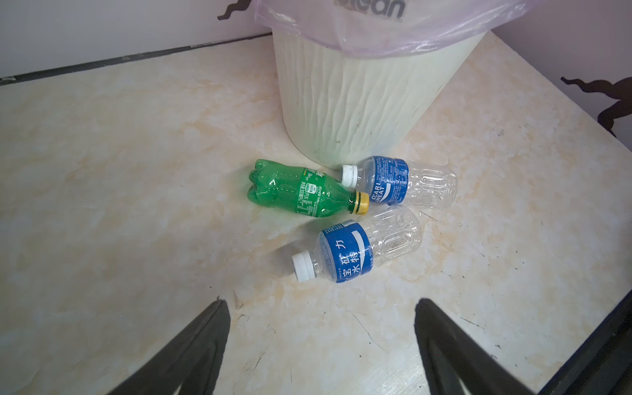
> Is the gripper located left or right of the green bottle in the camera view?
right
> Looking across the image horizontally, which side of the yellow cap near x=363, y=196 are the gripper fingers on?
left
> which way should the gripper go, right or left, to line up with the round cream-white ribbed plastic bin near x=354, y=103?
right
> Which is it in the photo: is the yellow cap near x=363, y=196 up or down from the round cream-white ribbed plastic bin near x=354, y=103?
down
